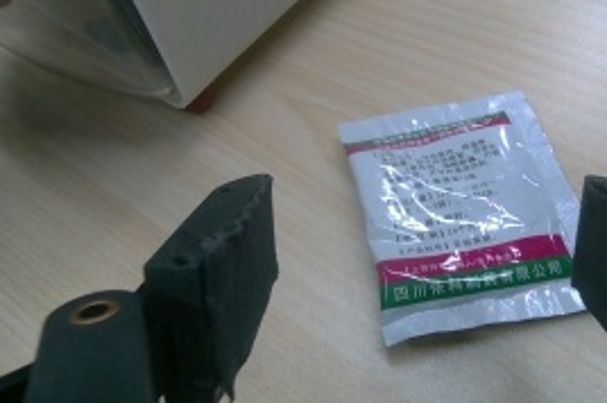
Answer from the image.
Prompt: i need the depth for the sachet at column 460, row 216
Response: 15.0 centimetres

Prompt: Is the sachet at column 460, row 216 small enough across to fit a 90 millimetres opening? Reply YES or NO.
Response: YES

